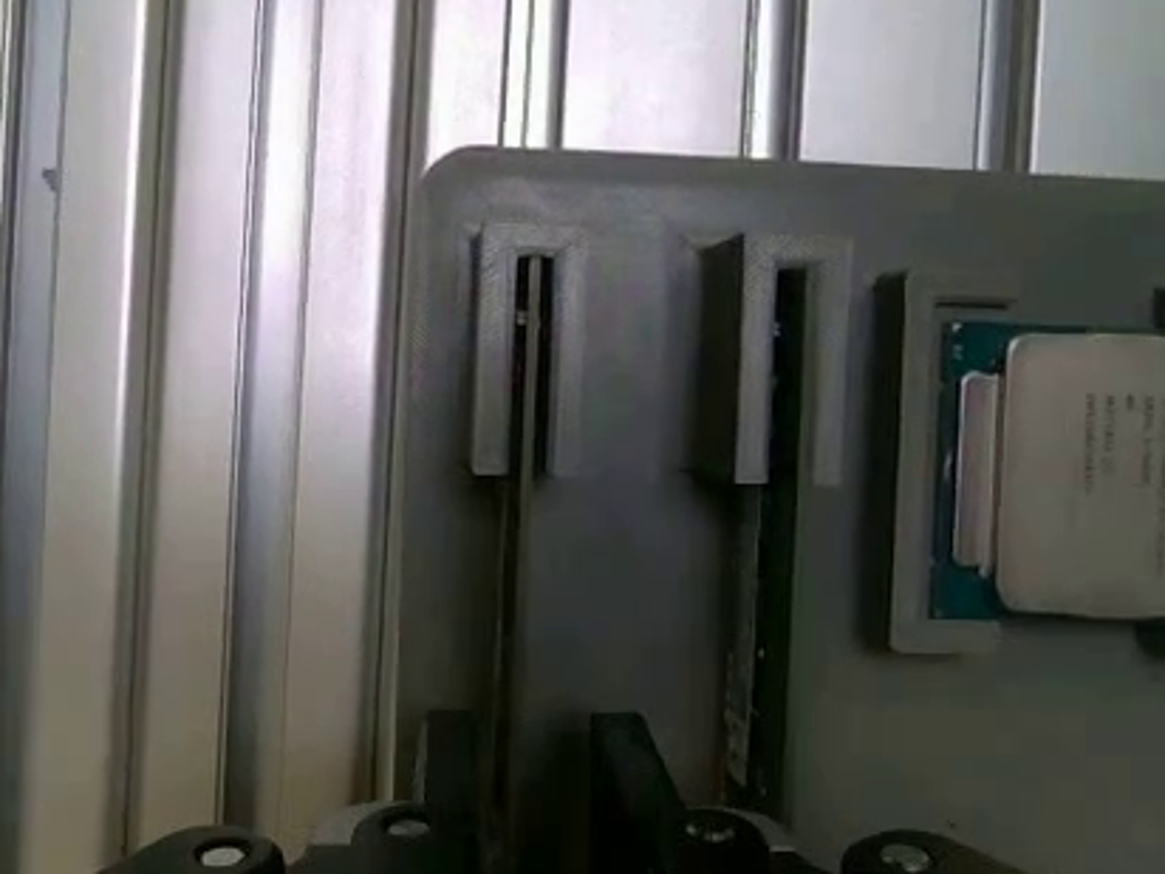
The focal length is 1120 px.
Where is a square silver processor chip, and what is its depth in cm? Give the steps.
Position in the image: (1121, 428)
Edge pixels: (1112, 619), (1127, 333)
Size in pixels = √((1127 − 1112)² + (619 − 333)²) = 286 px
Real size ≈ 4.3 cm
Distance = focal length × real size / size in pixels = 1120 × 4.3 / 286 = 16.8 cm
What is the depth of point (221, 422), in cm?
18.2
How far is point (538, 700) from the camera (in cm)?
17.5
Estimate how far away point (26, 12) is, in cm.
18.0
